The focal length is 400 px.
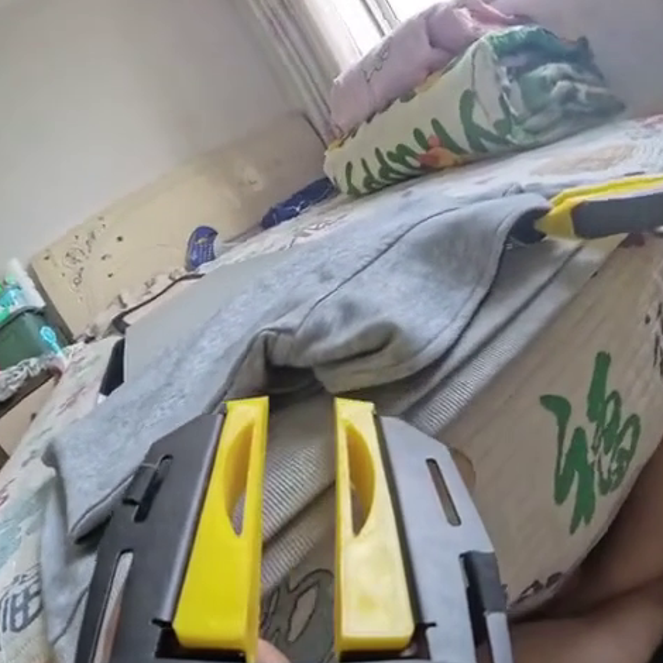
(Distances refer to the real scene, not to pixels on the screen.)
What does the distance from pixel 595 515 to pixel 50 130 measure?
12.009 feet

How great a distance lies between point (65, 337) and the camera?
2616 millimetres

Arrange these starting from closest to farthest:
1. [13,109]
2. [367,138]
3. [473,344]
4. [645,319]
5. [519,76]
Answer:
1. [473,344]
2. [645,319]
3. [519,76]
4. [367,138]
5. [13,109]

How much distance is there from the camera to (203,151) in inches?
117.18

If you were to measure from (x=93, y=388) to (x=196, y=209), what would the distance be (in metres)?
2.360

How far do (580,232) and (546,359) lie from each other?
110 mm

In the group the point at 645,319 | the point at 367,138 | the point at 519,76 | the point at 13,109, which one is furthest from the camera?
the point at 13,109

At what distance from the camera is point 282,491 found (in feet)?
0.686

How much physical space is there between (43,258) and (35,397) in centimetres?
118.2

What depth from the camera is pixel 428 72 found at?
1.407m

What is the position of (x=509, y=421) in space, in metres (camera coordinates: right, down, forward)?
(0.134, 0.063, 0.274)

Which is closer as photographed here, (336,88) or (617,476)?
(617,476)

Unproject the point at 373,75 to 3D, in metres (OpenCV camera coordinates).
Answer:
(0.208, -1.202, 1.668)

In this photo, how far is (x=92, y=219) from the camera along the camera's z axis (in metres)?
2.653

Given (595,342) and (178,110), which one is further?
(178,110)

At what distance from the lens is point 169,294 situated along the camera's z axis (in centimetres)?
223.5

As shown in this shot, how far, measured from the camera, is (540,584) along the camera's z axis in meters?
0.292

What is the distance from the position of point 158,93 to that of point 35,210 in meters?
1.333

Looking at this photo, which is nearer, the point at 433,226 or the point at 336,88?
the point at 433,226

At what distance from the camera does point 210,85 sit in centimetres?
291.8

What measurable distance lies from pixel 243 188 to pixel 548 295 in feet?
10.415

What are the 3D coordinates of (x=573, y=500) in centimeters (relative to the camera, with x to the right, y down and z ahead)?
(21.6, 13.8, 29.0)

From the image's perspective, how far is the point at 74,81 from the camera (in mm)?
2422
